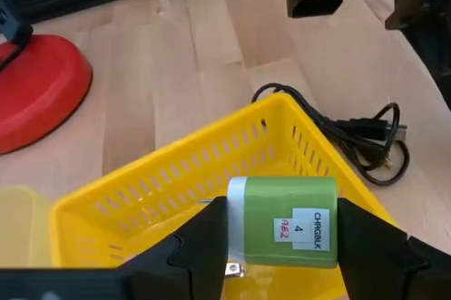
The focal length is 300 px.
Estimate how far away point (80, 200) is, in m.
0.161
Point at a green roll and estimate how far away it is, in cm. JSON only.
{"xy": [281, 207], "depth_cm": 9.3}
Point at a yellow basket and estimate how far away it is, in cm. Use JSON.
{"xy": [113, 217], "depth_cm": 17.9}
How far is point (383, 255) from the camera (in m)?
0.068
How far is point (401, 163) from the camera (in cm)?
19.9
